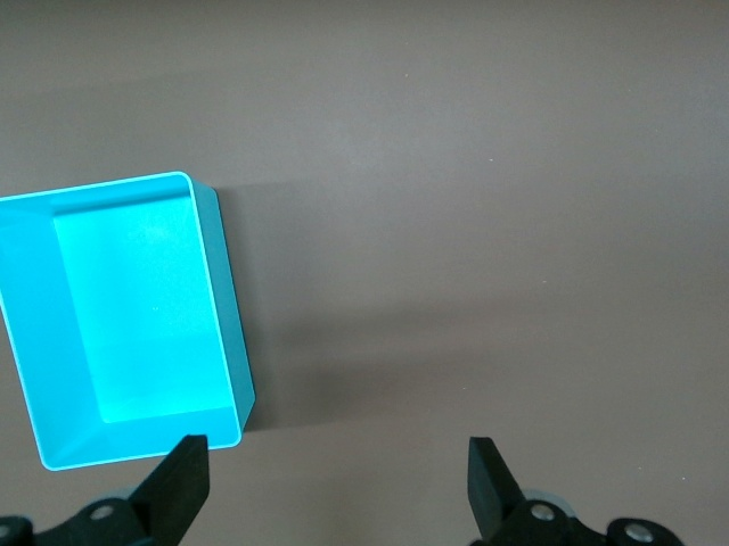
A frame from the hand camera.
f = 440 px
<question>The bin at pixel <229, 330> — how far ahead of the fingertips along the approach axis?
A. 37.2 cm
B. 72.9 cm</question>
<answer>A</answer>
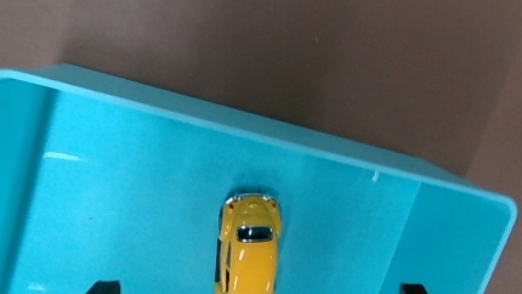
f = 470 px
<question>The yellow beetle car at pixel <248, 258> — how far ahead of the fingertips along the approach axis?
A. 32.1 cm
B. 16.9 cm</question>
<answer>B</answer>
